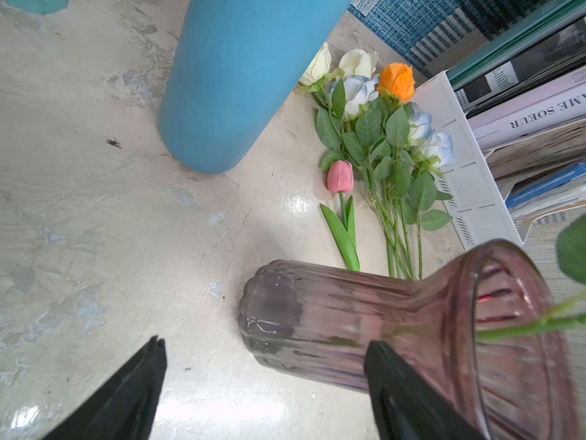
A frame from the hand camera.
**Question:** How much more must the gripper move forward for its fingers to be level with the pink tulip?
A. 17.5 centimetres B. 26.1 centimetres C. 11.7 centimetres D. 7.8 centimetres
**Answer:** B.

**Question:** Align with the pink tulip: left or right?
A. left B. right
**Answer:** B.

